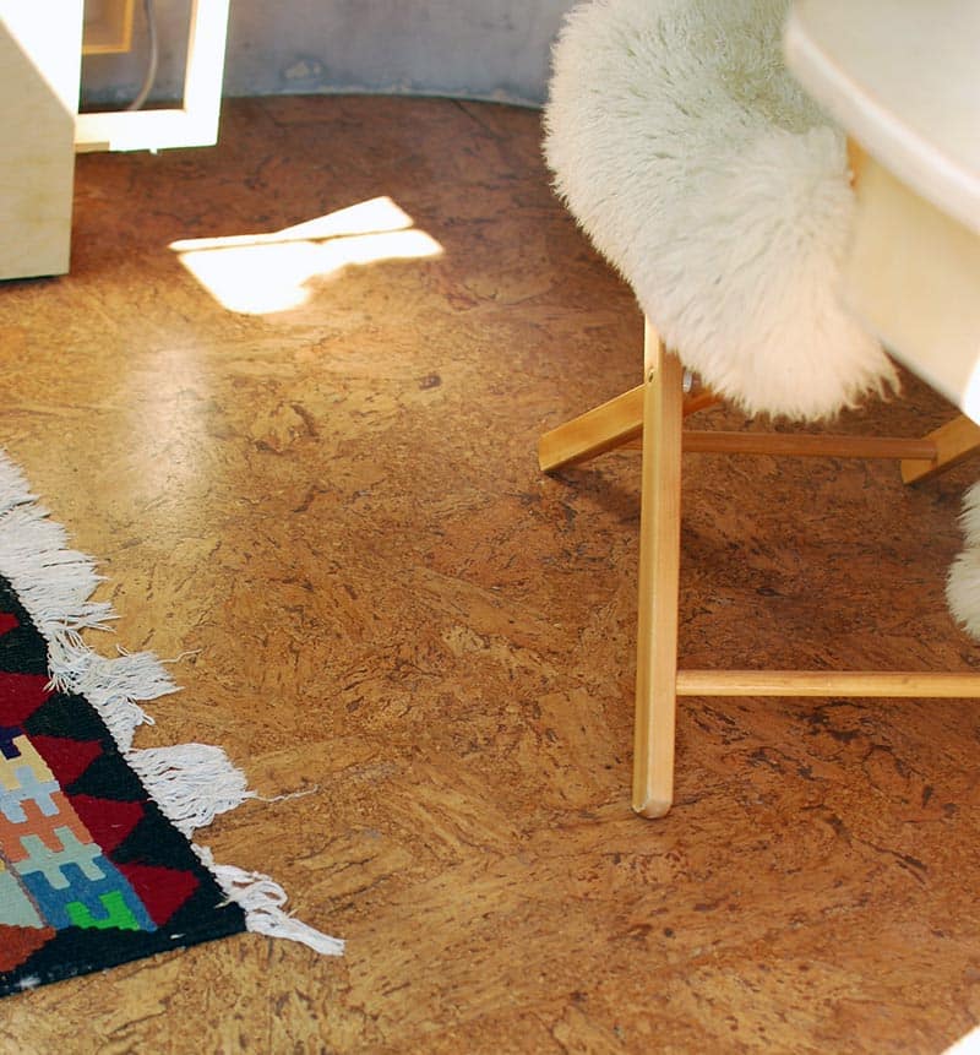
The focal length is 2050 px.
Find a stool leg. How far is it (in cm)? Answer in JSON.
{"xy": [659, 577], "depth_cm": 148.9}
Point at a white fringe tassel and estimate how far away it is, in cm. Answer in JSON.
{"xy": [266, 906], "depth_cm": 137.5}
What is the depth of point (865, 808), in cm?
150.8
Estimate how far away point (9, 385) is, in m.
1.825
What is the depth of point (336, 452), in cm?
180.0
